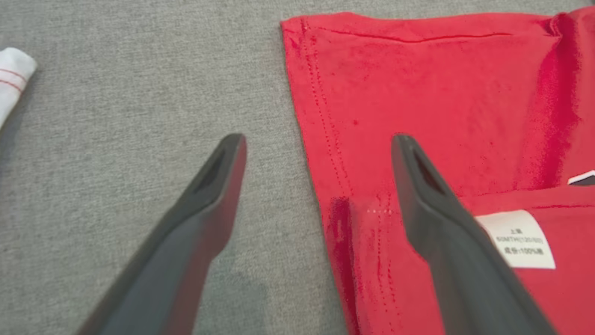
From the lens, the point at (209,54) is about 19cm away.
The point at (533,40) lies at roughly 22cm from the camera.
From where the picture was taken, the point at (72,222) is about 16cm away.
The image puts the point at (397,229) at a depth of 17cm.
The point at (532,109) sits 21cm from the camera.
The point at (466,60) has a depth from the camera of 21cm.
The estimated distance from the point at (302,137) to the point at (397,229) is 6cm.
